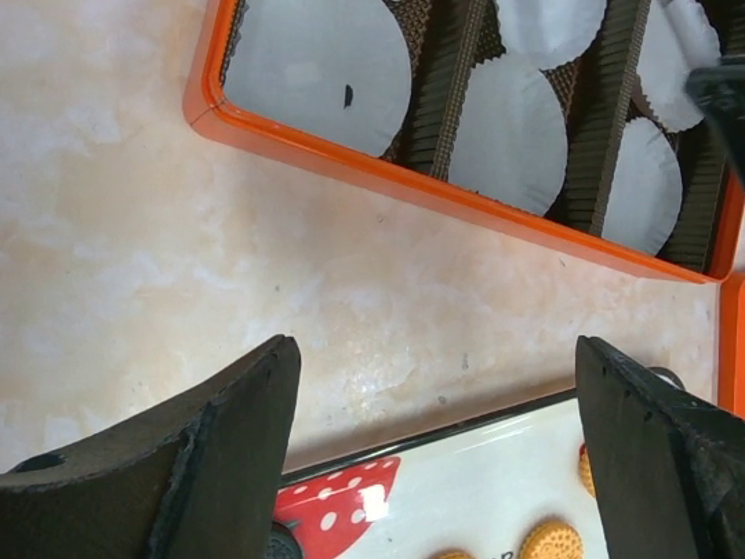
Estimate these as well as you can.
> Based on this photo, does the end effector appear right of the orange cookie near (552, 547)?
No
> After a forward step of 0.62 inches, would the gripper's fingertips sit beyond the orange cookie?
No
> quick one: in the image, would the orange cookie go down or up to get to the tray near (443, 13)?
Up
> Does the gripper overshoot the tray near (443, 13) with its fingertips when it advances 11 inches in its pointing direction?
Yes
